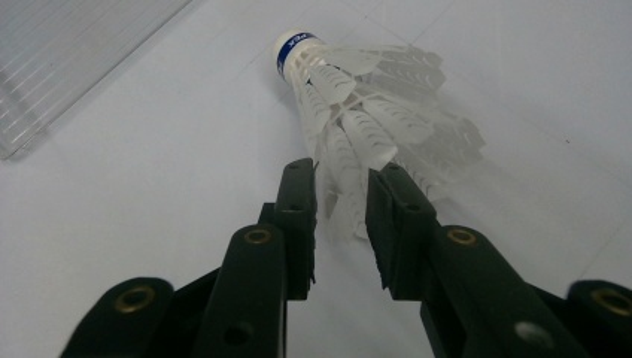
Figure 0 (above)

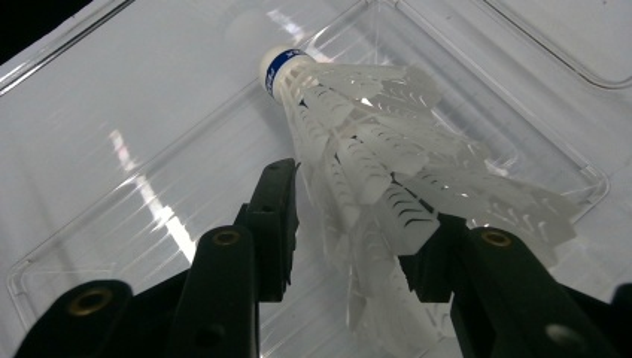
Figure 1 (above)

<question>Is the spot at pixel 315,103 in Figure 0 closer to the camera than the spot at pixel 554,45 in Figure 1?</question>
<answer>yes</answer>
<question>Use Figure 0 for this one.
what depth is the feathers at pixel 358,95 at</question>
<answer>around 11.2 cm</answer>
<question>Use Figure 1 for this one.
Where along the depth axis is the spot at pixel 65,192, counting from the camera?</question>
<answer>around 17.7 cm</answer>
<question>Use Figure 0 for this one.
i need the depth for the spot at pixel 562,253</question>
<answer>around 12.8 cm</answer>
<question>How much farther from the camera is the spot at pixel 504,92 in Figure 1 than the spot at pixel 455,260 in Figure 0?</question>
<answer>9.6 cm</answer>
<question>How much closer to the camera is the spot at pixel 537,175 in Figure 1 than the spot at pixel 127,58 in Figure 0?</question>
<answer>4.4 cm</answer>
